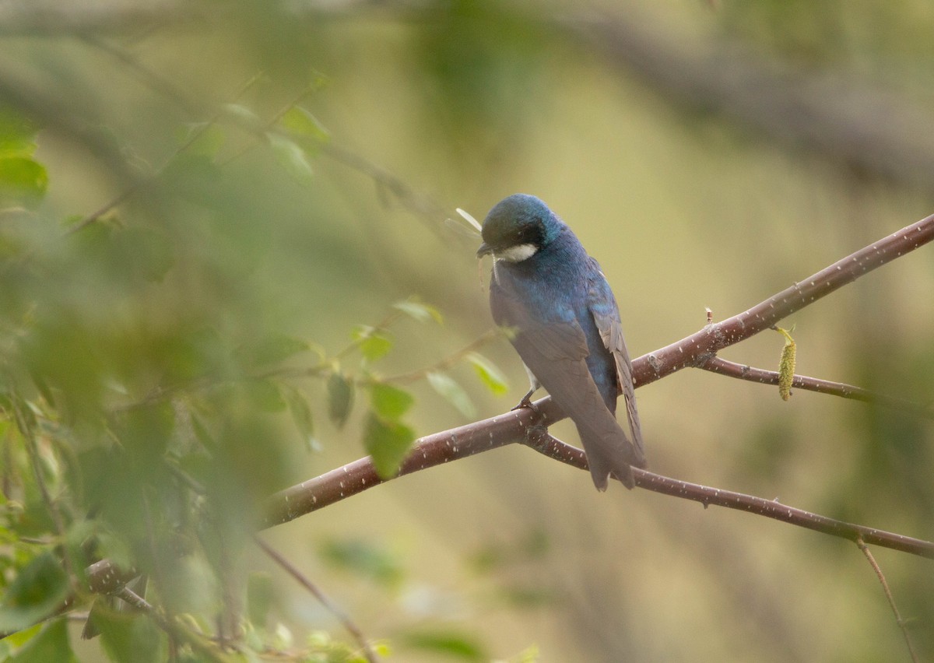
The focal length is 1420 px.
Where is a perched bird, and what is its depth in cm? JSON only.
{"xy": [563, 327], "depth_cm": 57.4}
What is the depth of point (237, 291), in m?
0.272
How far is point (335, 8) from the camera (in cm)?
26.8
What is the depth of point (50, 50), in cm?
26.4
